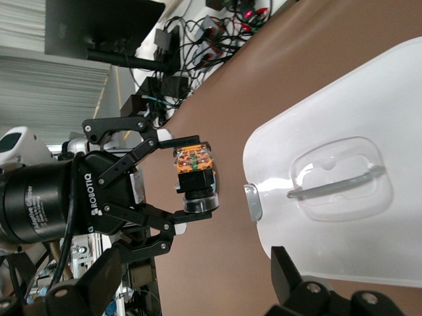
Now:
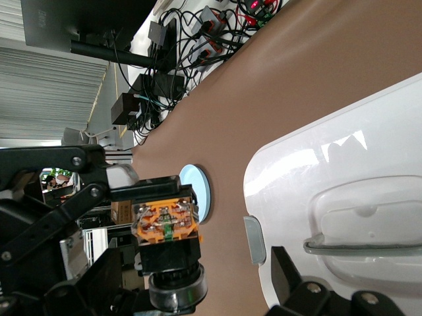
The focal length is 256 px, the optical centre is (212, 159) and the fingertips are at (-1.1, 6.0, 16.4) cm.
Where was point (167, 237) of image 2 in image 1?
[194, 168]
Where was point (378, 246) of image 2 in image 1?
[336, 182]
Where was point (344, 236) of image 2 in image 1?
[315, 184]
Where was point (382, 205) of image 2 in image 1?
[339, 160]
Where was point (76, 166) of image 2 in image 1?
[140, 127]
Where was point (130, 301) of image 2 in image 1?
[170, 215]
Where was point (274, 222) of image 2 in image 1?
[267, 184]
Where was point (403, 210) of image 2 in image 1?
[351, 161]
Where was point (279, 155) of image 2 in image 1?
[269, 133]
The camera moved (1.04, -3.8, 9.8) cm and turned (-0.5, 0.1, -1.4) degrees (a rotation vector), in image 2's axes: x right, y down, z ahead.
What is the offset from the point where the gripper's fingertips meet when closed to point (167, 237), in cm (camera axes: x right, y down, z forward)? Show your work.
In image 1: (194, 168)
Lens distortion: small
Without the rotation = (194, 168) rotated by (0.5, -0.1, 1.4) degrees = (193, 165)
Disparity in y = 165 − 237 = -72 px
Pixels from centre = 165 − 159 = 6 px
Depth = (focal length × move down − pixels from centre × move ahead) ÷ disparity = (256 × (-3.8) − 6 × 9.8) ÷ (-72) = (-972.8 − 58.8) ÷ (-72) = -1031.6 ÷ (-72) = 14.3 cm
Right of the camera = (x − centre x) × depth ÷ focal length = (167 − 212) × 14.3 ÷ 256 = -2.5 cm
Down from the camera = (y − centre y) × depth ÷ focal length = (237 − 159) × 14.3 ÷ 256 = 4.4 cm
Offset = (right, down, depth) − fingertips = (-2.5, 4.4, 14.3) − (-1.1, 6.0, 16.4) = (-1.4, -1.6, -2.1) cm
Between the fingers? no
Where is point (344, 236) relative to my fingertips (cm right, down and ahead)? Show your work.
In image 1: (315, 184)
Lens distortion: small
Without the rotation = (315, 184) rotated by (0.5, -0.1, 1.4) degrees = (314, 184)
Disparity in y = 184 − 236 = -52 px
Pixels from centre = 184 − 159 = 25 px
Depth = (focal length × move down − pixels from centre × move ahead) ÷ disparity = (256 × (-3.8) − 25 × 9.8) ÷ (-52) = (-972.8 − 245) ÷ (-52) = -1217.8 ÷ (-52) = 23.4 cm
Right of the camera ≈ 12.1 cm
Down from the camera ≈ 7.2 cm
Offset = (right, down, depth) − fingertips = (12.1, 7.2, 23.4) − (-1.1, 6.0, 16.4) = (13.2, 1.2, 7.0) cm
Between the fingers? no
